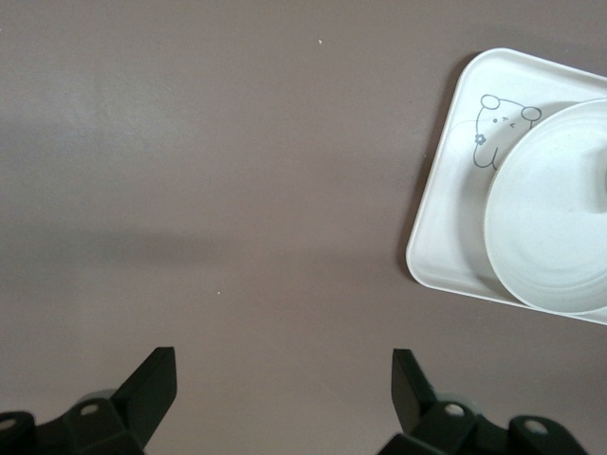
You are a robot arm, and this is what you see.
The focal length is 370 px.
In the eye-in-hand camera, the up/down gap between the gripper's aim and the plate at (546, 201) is 3 inches up.
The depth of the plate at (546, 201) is 14 inches.
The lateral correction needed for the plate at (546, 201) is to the right.
